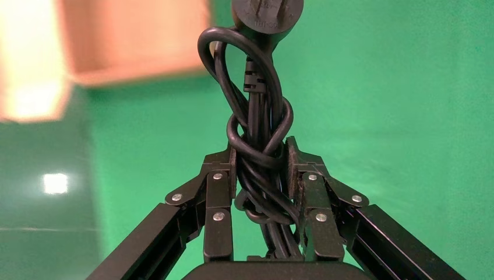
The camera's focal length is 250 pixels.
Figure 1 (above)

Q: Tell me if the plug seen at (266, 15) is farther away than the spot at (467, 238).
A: No.
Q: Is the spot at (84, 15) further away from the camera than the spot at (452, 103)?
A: Yes.
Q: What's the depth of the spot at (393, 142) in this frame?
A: 31.0 centimetres.
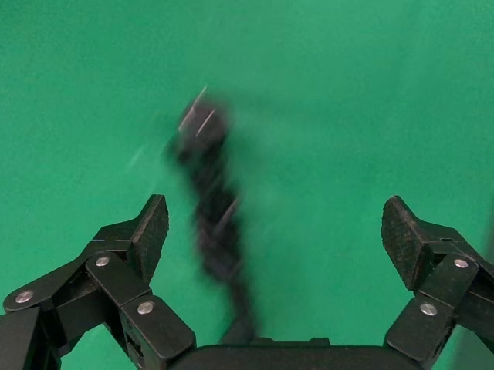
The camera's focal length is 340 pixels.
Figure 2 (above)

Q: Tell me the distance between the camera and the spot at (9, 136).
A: 27.9 centimetres.
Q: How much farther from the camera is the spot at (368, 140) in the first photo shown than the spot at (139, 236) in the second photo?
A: 19.1 centimetres.
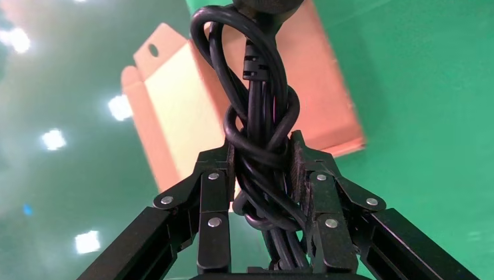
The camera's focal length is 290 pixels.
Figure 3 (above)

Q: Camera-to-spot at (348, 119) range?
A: 40.7 centimetres.
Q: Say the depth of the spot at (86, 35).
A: 56.6 centimetres.
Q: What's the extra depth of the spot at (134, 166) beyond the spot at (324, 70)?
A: 17.4 centimetres.
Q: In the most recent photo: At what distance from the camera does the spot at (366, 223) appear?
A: 10.9 centimetres.
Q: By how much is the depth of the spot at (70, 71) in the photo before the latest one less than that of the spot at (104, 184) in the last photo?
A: 34.8 centimetres.
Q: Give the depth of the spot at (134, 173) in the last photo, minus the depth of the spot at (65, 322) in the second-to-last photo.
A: 48.6 centimetres.
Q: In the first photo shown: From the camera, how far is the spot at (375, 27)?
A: 29.7 centimetres.
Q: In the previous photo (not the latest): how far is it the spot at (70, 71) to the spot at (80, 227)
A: 12.8 centimetres.
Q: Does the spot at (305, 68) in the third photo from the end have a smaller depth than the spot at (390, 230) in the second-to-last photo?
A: No.
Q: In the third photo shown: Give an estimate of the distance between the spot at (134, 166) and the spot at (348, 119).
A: 41.6 centimetres.
